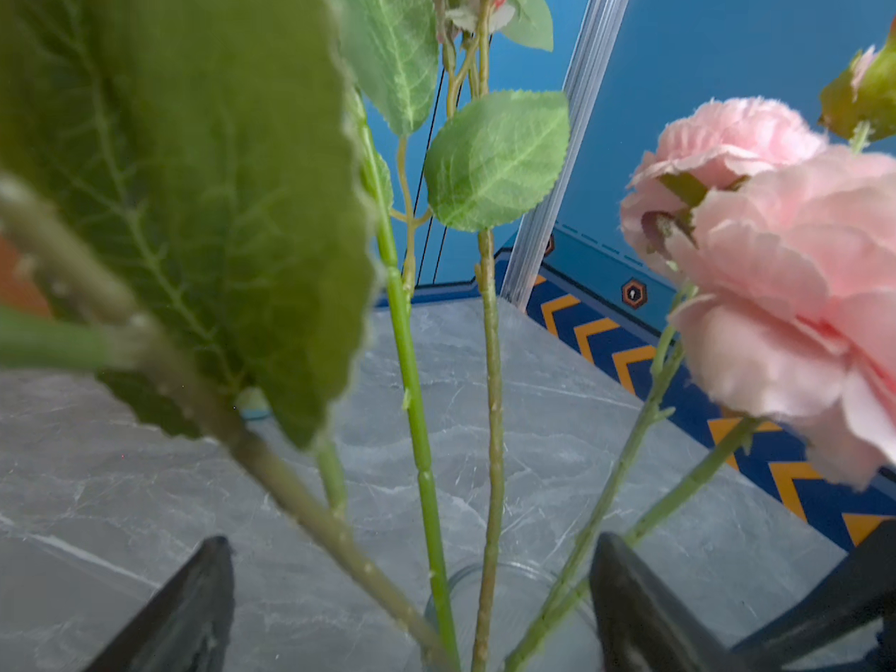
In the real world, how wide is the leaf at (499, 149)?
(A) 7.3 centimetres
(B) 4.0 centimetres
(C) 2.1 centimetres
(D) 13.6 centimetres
(B) 4.0 centimetres
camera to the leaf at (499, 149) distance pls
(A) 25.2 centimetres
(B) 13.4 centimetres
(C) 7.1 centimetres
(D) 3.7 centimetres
(B) 13.4 centimetres
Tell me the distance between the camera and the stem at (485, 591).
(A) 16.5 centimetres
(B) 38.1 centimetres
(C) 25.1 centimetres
(A) 16.5 centimetres
